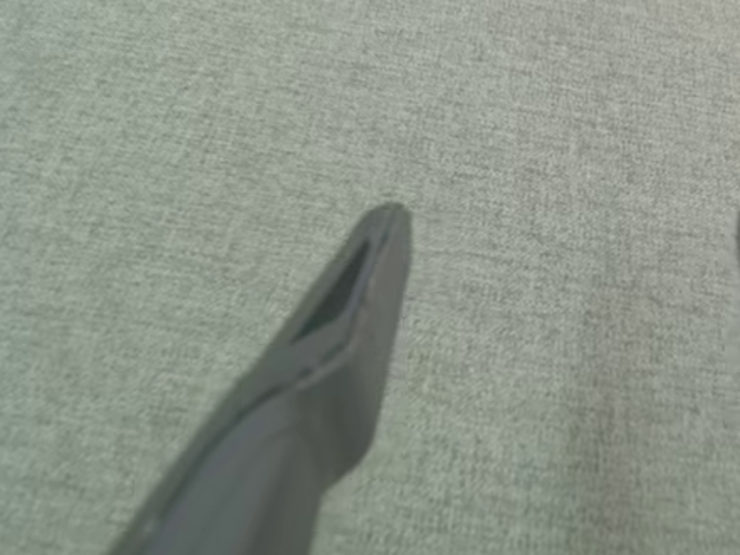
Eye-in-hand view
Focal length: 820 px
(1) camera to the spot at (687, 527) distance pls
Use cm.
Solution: 14.2 centimetres
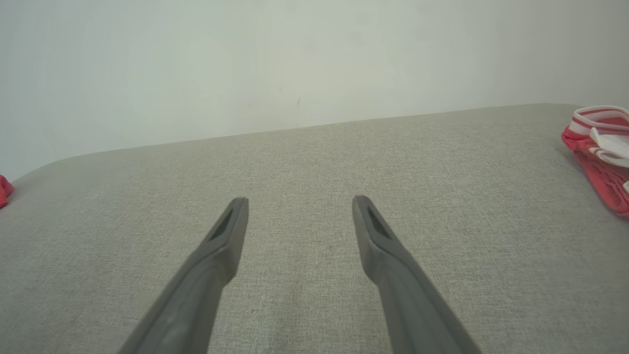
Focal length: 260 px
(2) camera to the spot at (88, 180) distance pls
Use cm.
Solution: 36.2 centimetres
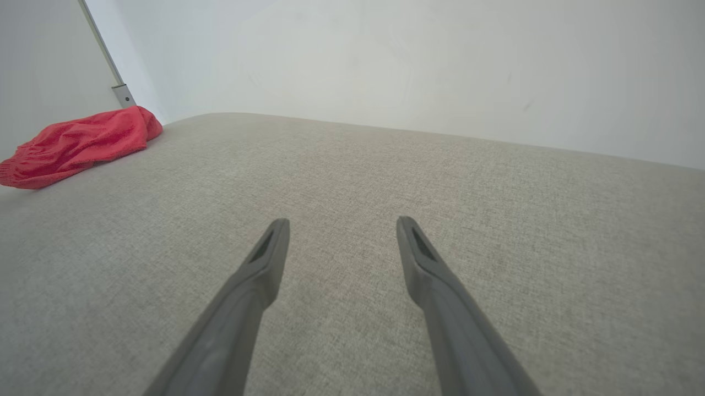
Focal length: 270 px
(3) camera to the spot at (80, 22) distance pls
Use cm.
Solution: 67.6 centimetres
